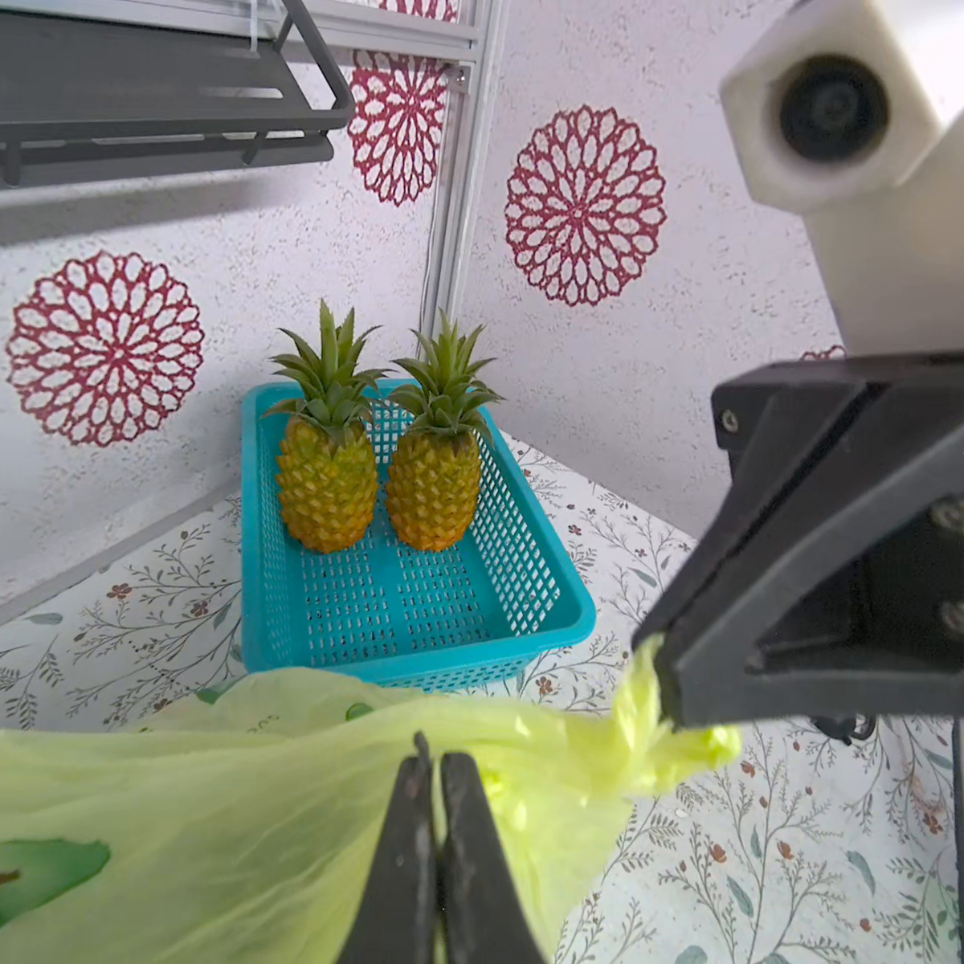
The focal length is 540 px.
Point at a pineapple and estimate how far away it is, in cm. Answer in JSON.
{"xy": [436, 463], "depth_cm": 51.2}
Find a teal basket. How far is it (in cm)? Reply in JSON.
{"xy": [388, 614], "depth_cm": 51.3}
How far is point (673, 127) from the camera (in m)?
0.562
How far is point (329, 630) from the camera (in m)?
0.489
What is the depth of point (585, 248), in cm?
67.2
